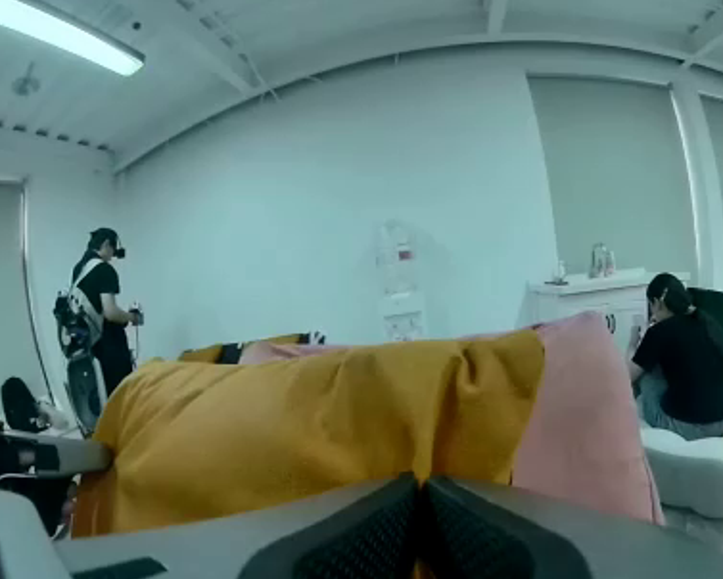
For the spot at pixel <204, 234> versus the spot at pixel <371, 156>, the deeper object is the spot at pixel <204, 234>.
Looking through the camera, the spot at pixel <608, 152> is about 6.2 ft away.
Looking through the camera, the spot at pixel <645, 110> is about 5.8 ft away.
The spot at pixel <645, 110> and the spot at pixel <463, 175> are 6.6 ft apart.
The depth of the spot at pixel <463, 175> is 7.0 ft.
